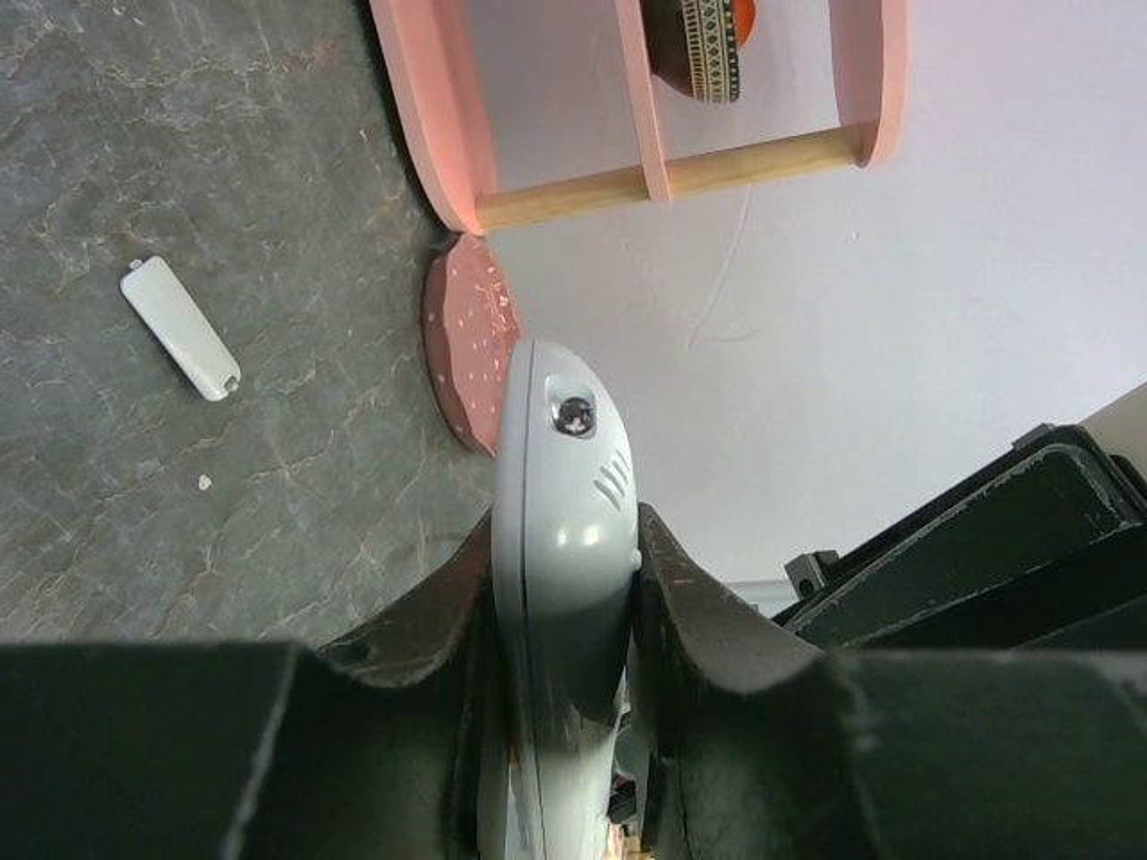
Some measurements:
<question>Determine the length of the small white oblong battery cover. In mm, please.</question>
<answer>Maybe 63 mm.</answer>
